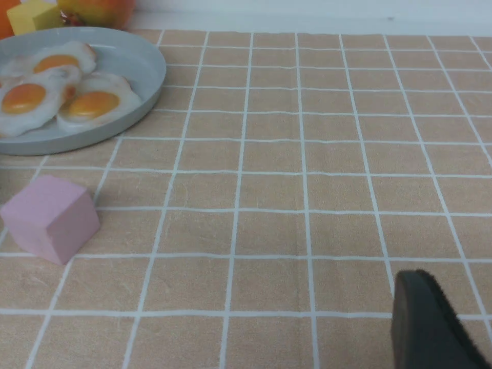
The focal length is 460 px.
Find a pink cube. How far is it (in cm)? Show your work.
Pixel: (49, 216)
Opposite edges: (21, 247), (81, 187)
Size in the image = sqrt((81 - 21)**2 + (247 - 187)**2) = 85 px
Actual size ~ 5.2 cm
Depth = focal length * actual size / size in the image = 460 * 5.2 / 85 = 28.1 cm
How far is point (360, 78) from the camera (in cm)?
44.4
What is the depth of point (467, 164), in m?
0.354
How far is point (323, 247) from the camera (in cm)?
29.2
